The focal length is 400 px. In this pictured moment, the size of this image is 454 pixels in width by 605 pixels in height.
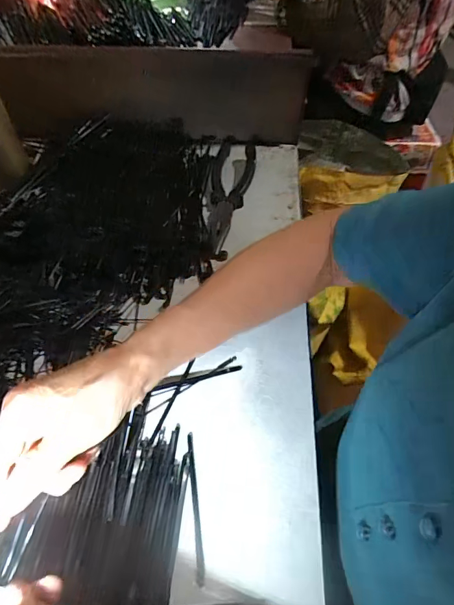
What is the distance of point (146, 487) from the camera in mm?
306

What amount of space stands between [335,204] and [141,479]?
1.402 feet

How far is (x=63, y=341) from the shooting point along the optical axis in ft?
1.229

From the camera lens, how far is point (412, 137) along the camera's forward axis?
974 mm

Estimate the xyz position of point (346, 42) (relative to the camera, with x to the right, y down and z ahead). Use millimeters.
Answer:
(214, -470, 715)

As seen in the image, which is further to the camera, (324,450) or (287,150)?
(287,150)

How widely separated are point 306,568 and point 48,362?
0.873ft

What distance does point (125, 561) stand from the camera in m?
0.279

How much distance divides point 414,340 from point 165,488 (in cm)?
21.2

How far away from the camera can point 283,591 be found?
27.7 cm

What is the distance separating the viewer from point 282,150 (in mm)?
533

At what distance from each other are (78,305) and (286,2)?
0.670 metres

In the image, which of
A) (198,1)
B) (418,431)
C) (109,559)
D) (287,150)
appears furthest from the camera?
(198,1)

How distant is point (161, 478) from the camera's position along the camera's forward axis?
0.311 m

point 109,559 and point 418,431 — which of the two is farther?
point 109,559

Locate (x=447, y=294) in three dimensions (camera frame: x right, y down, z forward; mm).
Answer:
(139, -6, 258)

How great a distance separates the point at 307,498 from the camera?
0.306 m

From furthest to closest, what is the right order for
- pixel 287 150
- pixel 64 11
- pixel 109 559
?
pixel 64 11, pixel 287 150, pixel 109 559

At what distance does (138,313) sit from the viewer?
40.0cm

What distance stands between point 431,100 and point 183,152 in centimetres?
69.4

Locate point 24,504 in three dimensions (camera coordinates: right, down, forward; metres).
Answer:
(-0.123, 0.122, 0.245)

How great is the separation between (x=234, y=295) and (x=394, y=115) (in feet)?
2.625

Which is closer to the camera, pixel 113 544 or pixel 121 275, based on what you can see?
pixel 113 544
